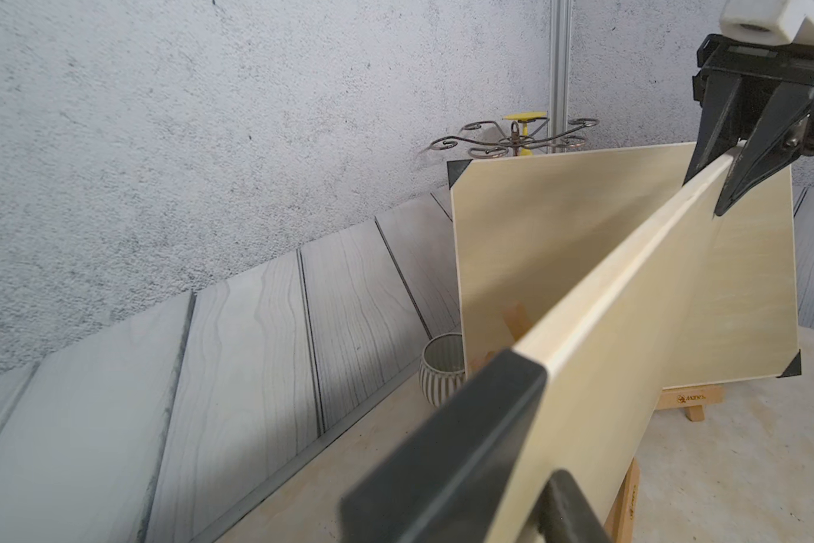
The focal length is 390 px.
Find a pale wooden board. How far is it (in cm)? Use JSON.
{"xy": [53, 510], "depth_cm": 32.9}
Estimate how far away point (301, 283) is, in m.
0.51
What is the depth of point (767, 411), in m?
0.52
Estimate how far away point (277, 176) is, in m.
0.46
